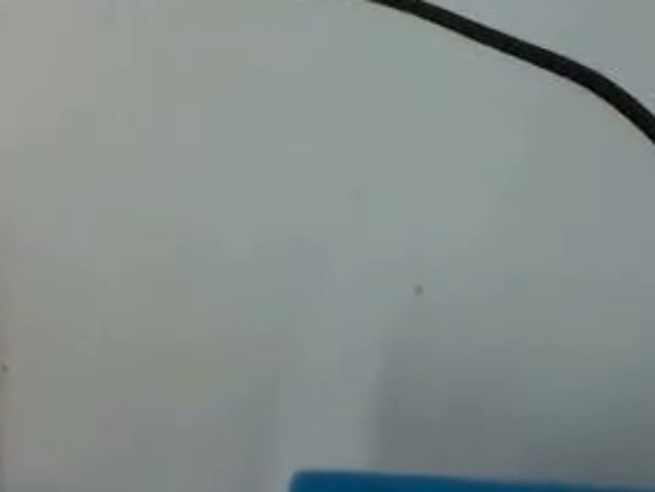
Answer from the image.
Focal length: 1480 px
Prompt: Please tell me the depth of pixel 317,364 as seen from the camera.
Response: 18.0 centimeters

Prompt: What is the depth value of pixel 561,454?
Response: 17.1 centimeters

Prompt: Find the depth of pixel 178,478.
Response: 17.9 centimeters

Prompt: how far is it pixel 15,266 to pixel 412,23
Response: 5.9 centimeters

